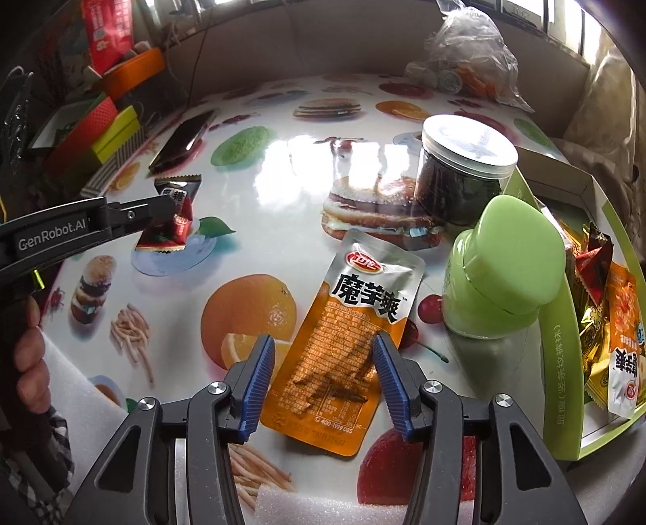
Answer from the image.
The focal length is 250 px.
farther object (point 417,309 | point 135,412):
point 417,309
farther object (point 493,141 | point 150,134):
point 150,134
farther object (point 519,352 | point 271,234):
point 271,234
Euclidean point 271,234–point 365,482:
0.169m
